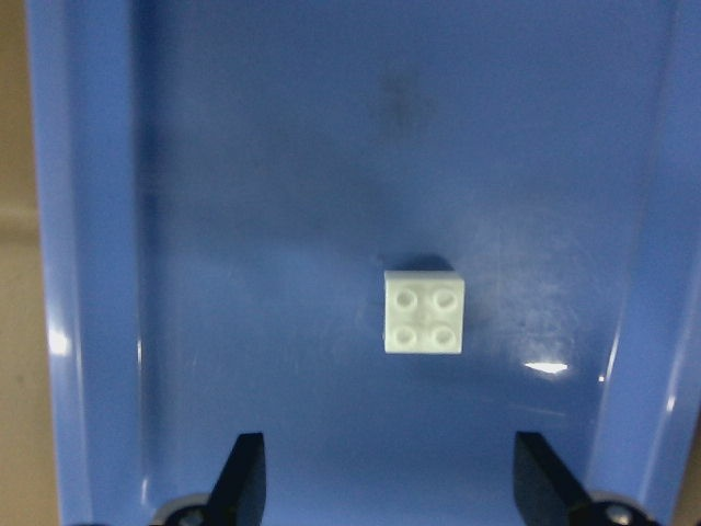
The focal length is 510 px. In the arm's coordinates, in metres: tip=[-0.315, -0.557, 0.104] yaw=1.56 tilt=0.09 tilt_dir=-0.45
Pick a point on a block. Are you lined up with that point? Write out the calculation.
Block: pixel (424, 301)
Going straight down, the gripper lands at: (386, 353)
Error right in the picture ~ 0.018 m
Error up in the picture ~ 0.026 m
Picture right, in the arm's axes = (cos(yaw), sin(yaw)) = (cos(1.56), sin(1.56)) = (0.011, 1.000)
Picture up, in the arm's axes = (-sin(yaw), cos(yaw)) = (-1.000, 0.011)
Move = error right * picture right + error up * picture up = 0.018 * (0.011, 1.000) + 0.026 * (-1.000, 0.011) = (-0.026, 0.018) m
Target = tip + move = (-0.315, -0.557) + (-0.026, 0.018) = (-0.341, -0.539) m
Length of the move = sqrt((-0.026)**2 + 0.018**2) = 0.032 m
Lined up (within 0.02 m)? 0.032 >= 0.02, so no
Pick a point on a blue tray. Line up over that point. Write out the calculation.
Blue tray: pixel (244, 158)
Going straight down, the gripper lands at: (386, 353)
Error right in the picture ~ -0.066 m
Error up in the picture ~ 0.091 m
Picture right, in the arm's axes = (cos(yaw), sin(yaw)) = (cos(1.56), sin(1.56)) = (0.011, 1.000)
Picture up, in the arm's axes = (-sin(yaw), cos(yaw)) = (-1.000, 0.011)
Move = error right * picture right + error up * picture up = -0.066 * (0.011, 1.000) + 0.091 * (-1.000, 0.011) = (-0.092, -0.065) m
Target = tip + move = (-0.315, -0.557) + (-0.092, -0.065) = (-0.407, -0.622) m
Length of the move = sqrt((-0.092)**2 + (-0.065)**2) = 0.113 m
Lined up to begin with (within 0.02 m)? 0.113 >= 0.02, so no
